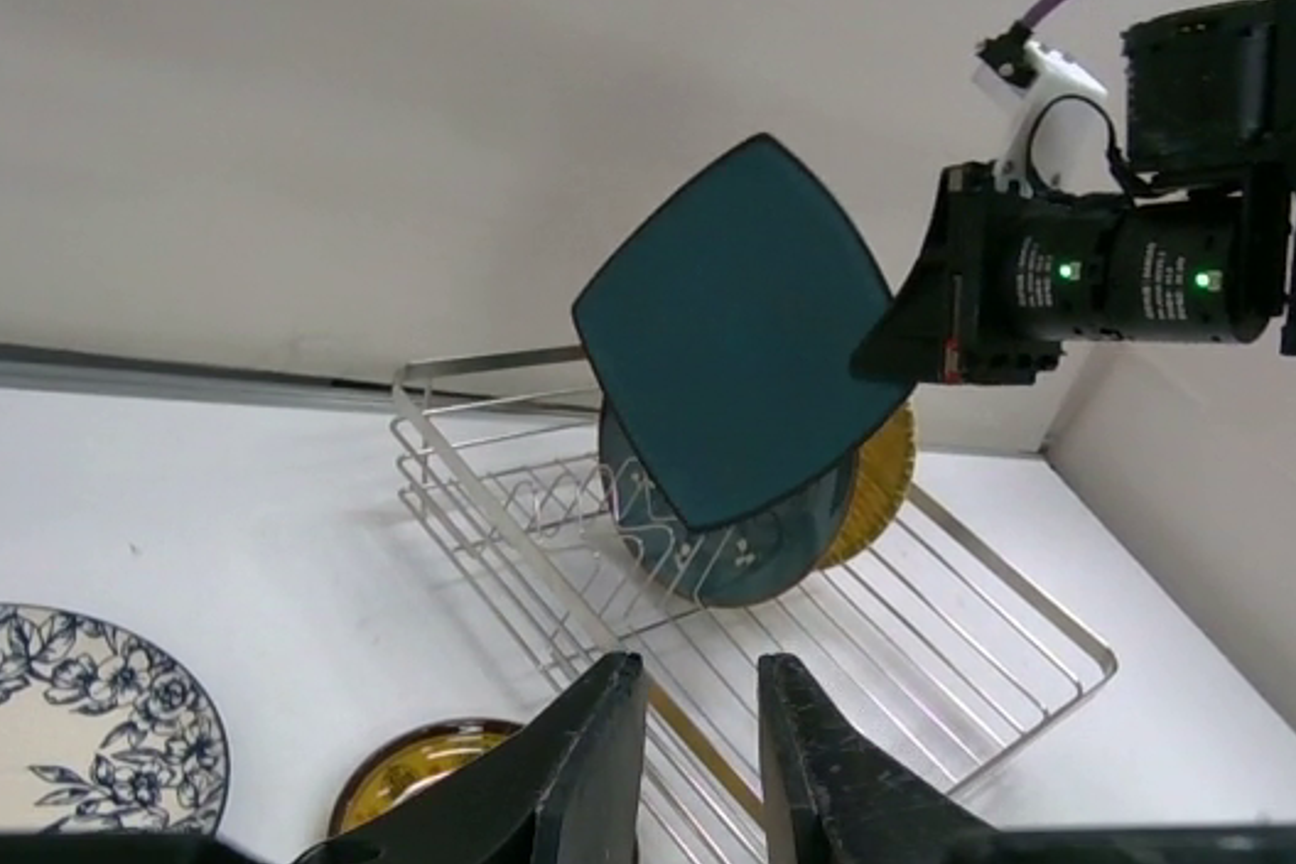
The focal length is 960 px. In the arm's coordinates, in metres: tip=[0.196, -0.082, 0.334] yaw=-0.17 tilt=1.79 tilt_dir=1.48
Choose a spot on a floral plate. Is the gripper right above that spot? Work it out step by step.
Floral plate: pixel (74, 727)
Spot straight below the gripper: below the image
Gap right in the image ≈ -0.208 m
Gap up in the image ≈ 0.197 m
Image right, in the arm's axes = (cos(yaw), sin(yaw)) = (cos(-0.17), sin(-0.17)) = (0.986, -0.169)
Image up, in the arm's axes = (-sin(yaw), cos(yaw)) = (0.169, 0.986)
Move = gap right · image right + gap up · image up = -0.208 · (0.986, -0.169) + 0.197 · (0.169, 0.986) = (-0.172, 0.229) m
Goal = tip + move = (0.196, -0.082) + (-0.172, 0.229) = (0.024, 0.147) m
Length of the move = √((-0.172)² + 0.229²) = 0.286 m
Lined up (within 0.02 m)? 0.286 ≥ 0.02, so no
